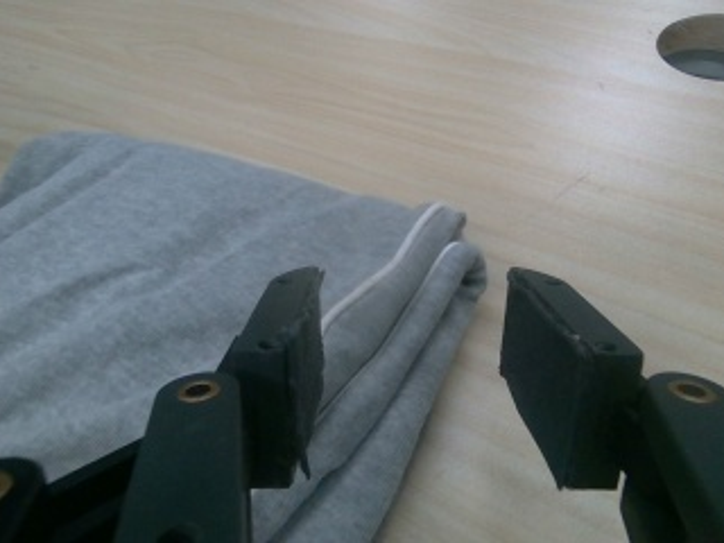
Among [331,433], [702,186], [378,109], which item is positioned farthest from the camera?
[378,109]

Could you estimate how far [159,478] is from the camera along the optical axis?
52 millimetres

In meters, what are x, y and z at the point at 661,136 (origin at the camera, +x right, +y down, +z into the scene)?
(0.121, -0.054, 0.196)

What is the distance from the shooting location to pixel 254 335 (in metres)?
0.076

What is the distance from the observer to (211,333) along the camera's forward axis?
16.7 cm

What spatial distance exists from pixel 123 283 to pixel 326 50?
0.167m

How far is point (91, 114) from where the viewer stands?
0.898ft

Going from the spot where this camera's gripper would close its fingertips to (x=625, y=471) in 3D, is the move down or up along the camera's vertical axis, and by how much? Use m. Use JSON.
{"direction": "down", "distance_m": 0.023}

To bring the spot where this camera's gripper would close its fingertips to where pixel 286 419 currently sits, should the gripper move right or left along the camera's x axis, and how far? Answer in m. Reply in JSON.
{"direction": "left", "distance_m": 0.021}

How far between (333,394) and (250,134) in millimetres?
157

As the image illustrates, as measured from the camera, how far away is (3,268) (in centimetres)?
19.5

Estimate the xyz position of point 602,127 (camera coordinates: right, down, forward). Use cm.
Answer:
(10.1, -6.0, 20.4)

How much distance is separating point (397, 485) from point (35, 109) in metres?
0.296

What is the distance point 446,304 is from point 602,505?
0.071 metres

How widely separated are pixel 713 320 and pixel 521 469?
7.8 cm

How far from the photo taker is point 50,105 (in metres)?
0.287

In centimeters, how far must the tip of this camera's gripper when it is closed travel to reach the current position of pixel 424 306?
4.4

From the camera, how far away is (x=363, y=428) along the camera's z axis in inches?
4.92

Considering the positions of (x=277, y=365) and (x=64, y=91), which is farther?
(x=64, y=91)

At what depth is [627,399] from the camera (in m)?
0.070

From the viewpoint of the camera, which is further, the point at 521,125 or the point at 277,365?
the point at 521,125

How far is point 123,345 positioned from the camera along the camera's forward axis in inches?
6.55

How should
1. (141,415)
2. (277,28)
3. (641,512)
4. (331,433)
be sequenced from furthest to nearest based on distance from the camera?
(277,28), (141,415), (331,433), (641,512)

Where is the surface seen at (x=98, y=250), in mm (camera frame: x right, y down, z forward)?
(-104, -8, 194)

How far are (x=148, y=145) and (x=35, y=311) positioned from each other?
0.090 metres

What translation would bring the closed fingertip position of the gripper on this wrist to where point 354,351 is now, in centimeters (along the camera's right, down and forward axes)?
(-1.2, 1.5, 1.9)

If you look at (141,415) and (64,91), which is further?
(64,91)
